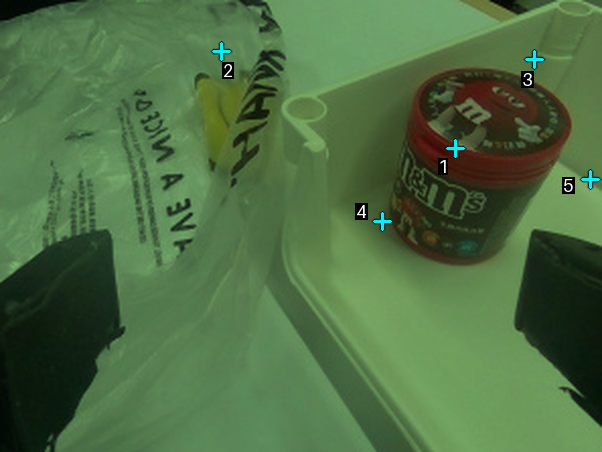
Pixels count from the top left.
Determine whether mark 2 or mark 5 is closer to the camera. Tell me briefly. Mark 5.
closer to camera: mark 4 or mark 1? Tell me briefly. Mark 1 is the nearer one.
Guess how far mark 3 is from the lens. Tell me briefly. Somewhere near 10.2 inches.
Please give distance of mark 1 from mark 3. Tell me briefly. About 5.0 inches.
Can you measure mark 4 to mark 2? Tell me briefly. It's about 6.9 inches.
